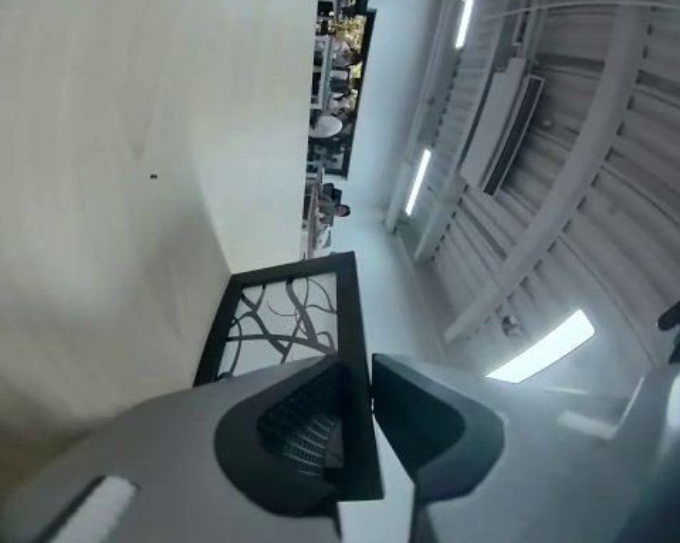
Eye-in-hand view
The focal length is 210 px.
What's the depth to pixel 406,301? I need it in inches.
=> 119 in, roughly.
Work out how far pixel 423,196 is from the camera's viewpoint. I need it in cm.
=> I'd say 361 cm.
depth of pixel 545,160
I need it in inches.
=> Maybe 51 in.
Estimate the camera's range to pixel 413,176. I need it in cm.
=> Looks like 342 cm.
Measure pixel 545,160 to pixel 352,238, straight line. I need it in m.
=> About 3.03 m, straight-line.
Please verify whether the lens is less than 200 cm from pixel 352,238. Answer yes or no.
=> no
